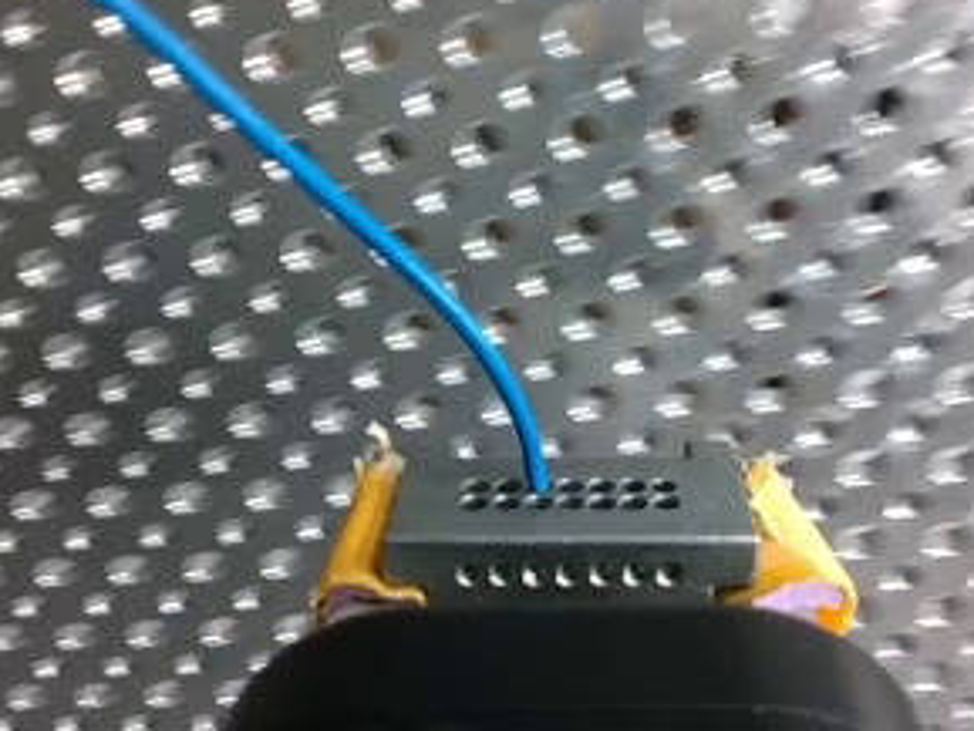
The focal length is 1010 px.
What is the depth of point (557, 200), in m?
0.212
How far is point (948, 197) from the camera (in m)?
0.206
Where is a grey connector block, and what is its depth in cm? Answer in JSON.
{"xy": [642, 537], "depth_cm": 11.1}
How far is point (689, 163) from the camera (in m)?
0.207
